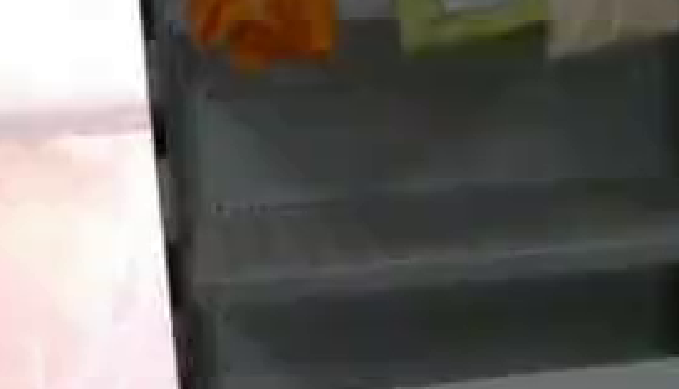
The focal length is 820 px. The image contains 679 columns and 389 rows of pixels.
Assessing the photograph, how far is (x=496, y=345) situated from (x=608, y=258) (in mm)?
440

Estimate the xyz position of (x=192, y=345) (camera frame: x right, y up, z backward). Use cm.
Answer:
(-18.5, -18.9, -99.9)

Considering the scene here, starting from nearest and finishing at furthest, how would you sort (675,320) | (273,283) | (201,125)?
(273,283)
(201,125)
(675,320)

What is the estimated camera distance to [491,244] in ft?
3.99

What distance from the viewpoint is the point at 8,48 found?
1566mm

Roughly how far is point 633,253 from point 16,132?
3.764 feet

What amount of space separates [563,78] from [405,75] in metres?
0.29

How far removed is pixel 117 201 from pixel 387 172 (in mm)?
549

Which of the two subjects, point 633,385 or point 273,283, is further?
point 273,283

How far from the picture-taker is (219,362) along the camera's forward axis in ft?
4.88

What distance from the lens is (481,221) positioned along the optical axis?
4.397 ft

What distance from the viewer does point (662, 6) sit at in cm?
114.2

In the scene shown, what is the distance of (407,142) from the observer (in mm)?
1504

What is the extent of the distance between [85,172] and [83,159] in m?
0.03

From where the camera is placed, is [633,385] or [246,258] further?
[246,258]

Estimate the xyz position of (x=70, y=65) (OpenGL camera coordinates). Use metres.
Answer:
(-0.522, 0.247, -1.580)

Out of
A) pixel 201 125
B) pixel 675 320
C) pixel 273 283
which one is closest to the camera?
pixel 273 283

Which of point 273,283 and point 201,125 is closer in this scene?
point 273,283

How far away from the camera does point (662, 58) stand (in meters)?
1.55

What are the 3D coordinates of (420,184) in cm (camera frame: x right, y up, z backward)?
(14.4, 1.4, -152.5)

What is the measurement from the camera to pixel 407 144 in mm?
1505

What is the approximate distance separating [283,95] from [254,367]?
49.9 cm

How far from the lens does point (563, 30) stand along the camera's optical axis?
1.11 metres
